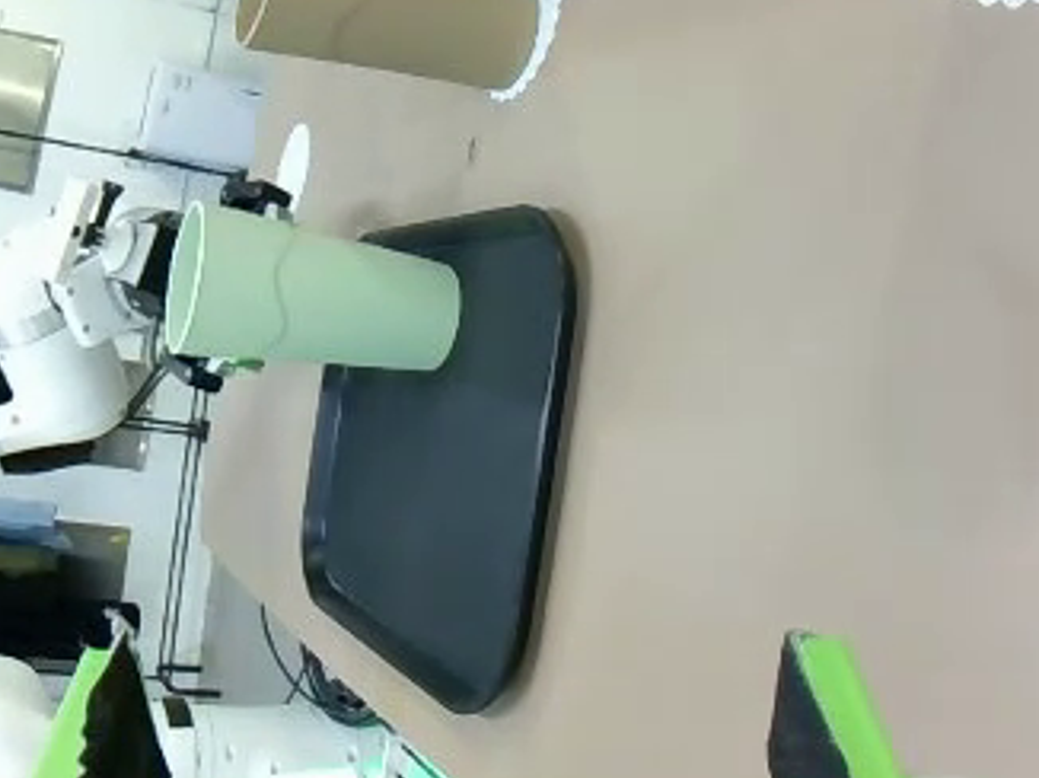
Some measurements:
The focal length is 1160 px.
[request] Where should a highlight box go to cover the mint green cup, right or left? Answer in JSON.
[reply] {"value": "left"}
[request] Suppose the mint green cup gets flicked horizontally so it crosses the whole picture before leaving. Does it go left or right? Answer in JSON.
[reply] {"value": "right"}
